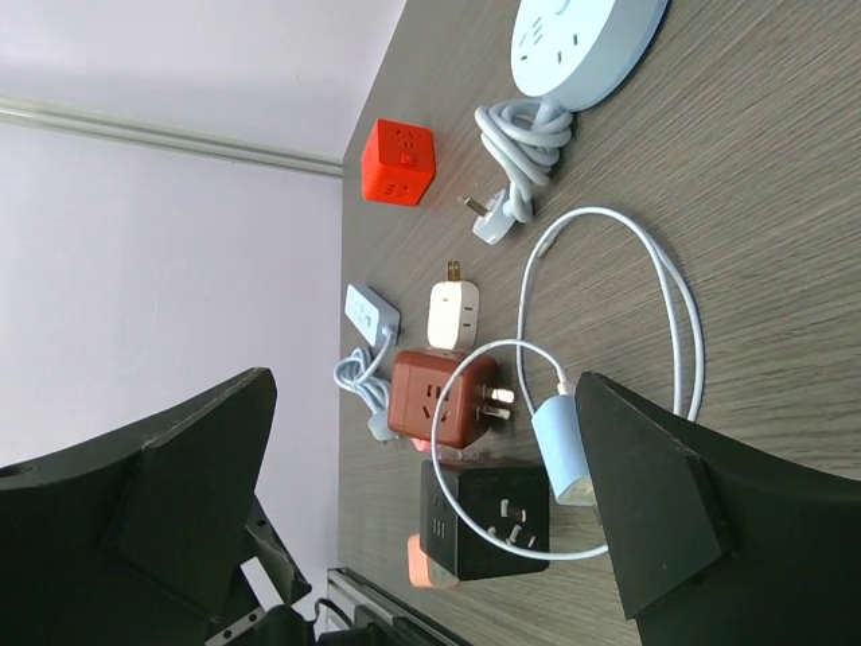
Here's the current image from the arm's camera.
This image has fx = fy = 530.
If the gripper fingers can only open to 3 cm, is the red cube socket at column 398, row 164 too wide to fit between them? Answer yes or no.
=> yes
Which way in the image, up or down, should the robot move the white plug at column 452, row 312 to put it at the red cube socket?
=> up
